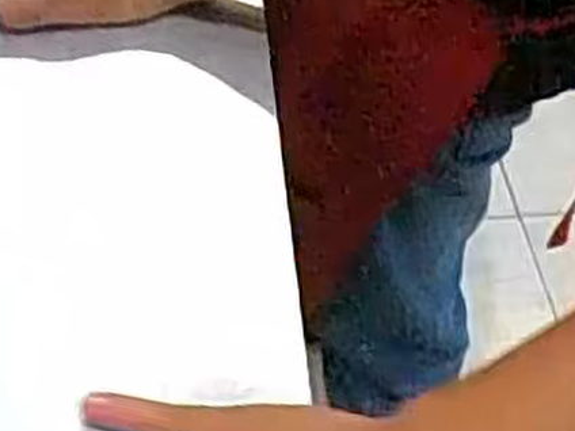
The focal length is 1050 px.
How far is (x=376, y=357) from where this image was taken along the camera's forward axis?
962 mm

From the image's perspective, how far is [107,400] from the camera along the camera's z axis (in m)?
0.41

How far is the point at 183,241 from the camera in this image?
509 millimetres

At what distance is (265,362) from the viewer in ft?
1.57

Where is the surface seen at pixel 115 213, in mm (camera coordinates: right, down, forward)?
(-83, -1, 506)

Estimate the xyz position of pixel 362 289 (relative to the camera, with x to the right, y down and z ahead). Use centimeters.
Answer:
(6.3, 6.2, 90.2)

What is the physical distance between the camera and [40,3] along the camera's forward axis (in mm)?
539

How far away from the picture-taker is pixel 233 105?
0.54m

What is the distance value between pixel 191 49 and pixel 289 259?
135 mm

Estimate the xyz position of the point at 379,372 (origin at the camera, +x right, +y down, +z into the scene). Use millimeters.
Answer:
(81, 141, 972)

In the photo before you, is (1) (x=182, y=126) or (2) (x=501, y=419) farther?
(1) (x=182, y=126)

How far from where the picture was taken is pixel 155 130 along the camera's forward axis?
1.746ft

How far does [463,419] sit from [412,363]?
23.84 inches

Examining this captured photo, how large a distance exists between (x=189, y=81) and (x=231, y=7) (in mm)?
52

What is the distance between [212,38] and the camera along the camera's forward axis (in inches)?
21.96

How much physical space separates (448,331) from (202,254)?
0.49m

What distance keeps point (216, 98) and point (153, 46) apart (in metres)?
0.05

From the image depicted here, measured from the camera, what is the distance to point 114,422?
412 millimetres

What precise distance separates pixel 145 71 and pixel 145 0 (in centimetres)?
4.0
